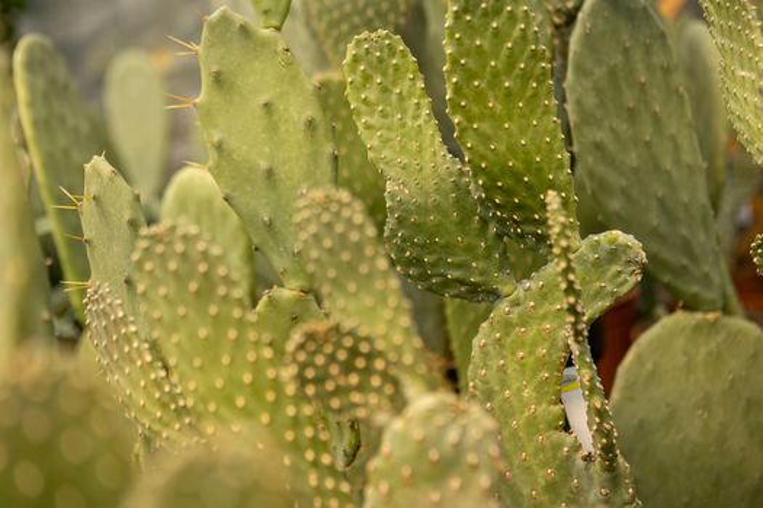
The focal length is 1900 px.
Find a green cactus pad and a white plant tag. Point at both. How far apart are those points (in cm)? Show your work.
Green cactus pad: pixel (260, 132), depth ≈ 132.9 cm
White plant tag: pixel (576, 408), depth ≈ 134.3 cm
Difference across the image ≈ 29.4 cm
Depth difference = 134.3 - 132.9 = 1.4 cm
Straight-line distance = √(difference across the image² + depth difference²) = √(29.4² + 1.4²) = 29.4 cm
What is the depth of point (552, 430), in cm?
123.3
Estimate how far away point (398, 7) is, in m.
1.752
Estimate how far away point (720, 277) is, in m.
1.582
